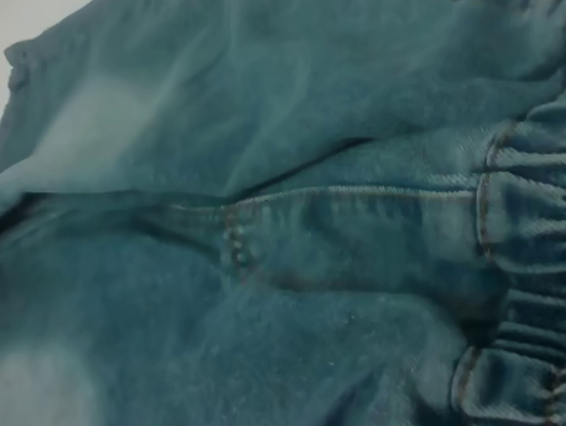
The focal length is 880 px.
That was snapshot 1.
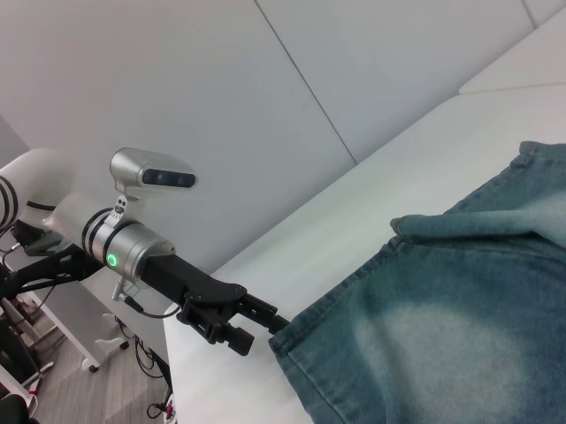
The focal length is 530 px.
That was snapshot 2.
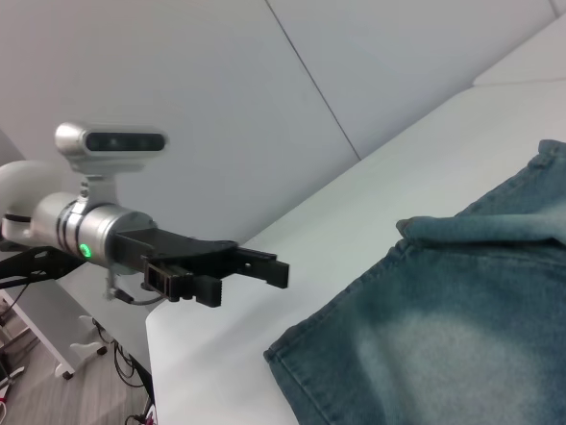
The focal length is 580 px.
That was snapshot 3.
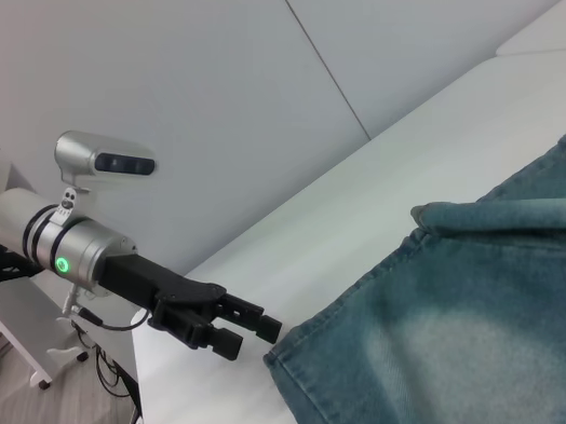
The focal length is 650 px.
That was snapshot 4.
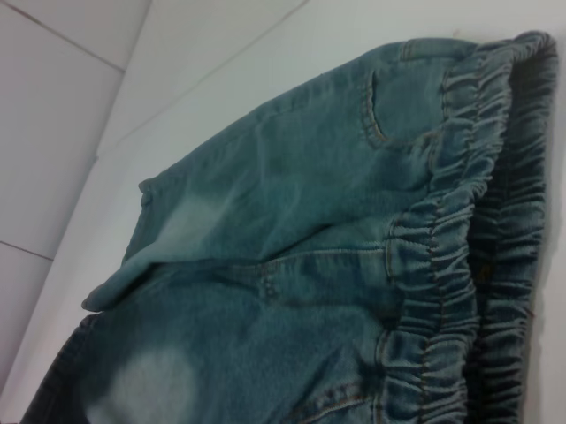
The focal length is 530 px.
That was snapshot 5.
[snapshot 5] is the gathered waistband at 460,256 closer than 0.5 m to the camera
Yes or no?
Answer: Yes
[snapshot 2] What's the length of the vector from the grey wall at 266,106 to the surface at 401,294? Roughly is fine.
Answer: Best guess: 0.48 m.
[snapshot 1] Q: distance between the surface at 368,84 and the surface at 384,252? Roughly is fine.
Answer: About 0.05 m apart.
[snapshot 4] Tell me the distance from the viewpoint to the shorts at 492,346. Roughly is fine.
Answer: About 0.39 m from the camera.
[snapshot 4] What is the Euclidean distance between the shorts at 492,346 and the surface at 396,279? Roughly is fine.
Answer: They're about 0.14 m apart.
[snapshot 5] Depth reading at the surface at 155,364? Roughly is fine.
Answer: Looks like 0.46 m.
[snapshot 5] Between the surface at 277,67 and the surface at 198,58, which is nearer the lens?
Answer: The surface at 277,67 is in front.
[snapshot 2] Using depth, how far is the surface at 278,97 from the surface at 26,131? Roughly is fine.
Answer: My estimate is 0.38 m.
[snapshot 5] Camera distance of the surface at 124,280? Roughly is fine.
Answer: The camera is 0.52 m from the surface at 124,280.
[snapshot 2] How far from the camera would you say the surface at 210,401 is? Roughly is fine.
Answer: I'd say 0.53 m.
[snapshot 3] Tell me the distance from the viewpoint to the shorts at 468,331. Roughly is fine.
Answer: The shorts at 468,331 sits about 0.40 m away.
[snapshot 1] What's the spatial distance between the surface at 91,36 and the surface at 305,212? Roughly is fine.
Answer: Approximately 0.26 m.
